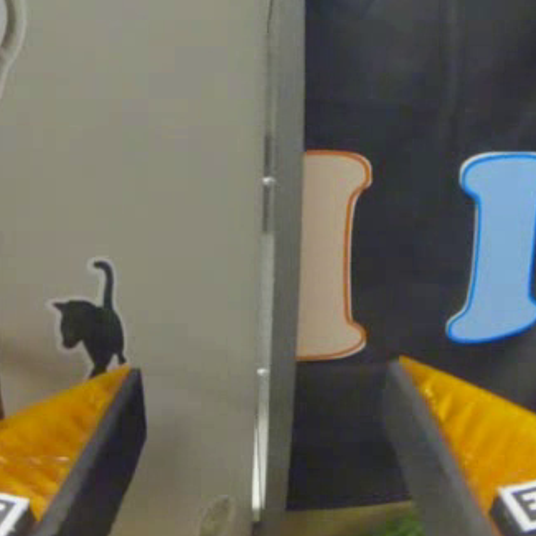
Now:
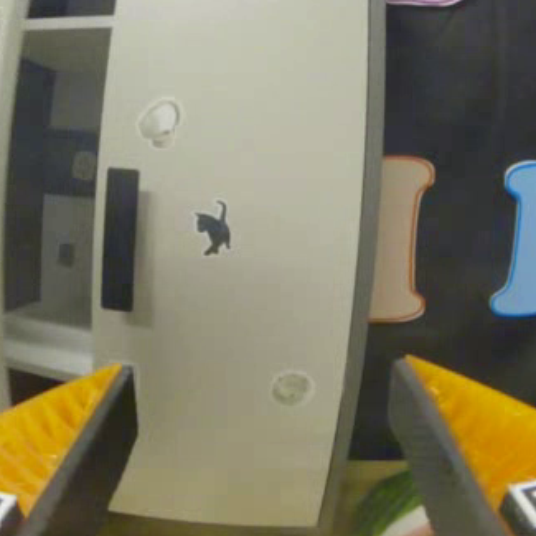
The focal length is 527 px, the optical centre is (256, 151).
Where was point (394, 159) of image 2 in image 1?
[321, 153]
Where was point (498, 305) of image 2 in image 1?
[456, 331]
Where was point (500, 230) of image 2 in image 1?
[455, 239]
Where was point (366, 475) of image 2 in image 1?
[320, 528]
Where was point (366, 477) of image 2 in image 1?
[320, 531]
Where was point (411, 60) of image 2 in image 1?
[339, 29]
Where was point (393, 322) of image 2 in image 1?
[328, 359]
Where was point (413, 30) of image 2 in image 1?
out of view
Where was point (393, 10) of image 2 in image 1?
out of view
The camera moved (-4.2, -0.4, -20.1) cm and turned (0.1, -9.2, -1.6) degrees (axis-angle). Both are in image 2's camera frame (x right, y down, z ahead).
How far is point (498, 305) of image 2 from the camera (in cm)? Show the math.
Match in image 1: (456, 331)
Lens distortion: too large to triangulate
Depth by eye ~ 85.1 cm
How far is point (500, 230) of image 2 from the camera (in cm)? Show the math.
Match in image 1: (455, 239)
Lens distortion: too large to triangulate
Depth by eye ~ 84.9 cm
